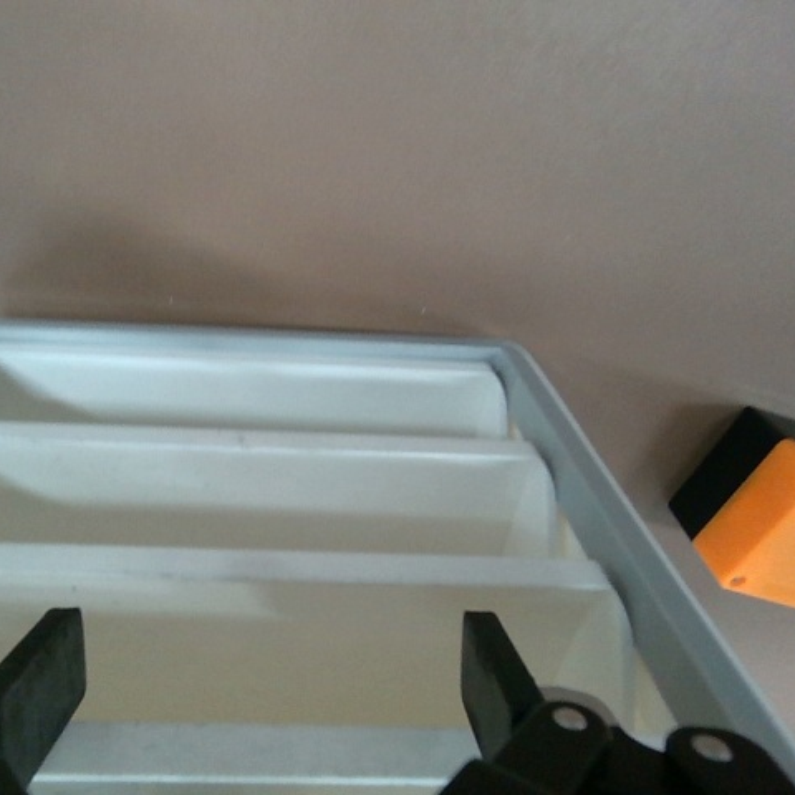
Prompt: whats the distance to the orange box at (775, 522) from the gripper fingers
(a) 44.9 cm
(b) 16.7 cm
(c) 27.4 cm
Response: c

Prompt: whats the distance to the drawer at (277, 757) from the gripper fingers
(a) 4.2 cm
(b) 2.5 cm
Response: b

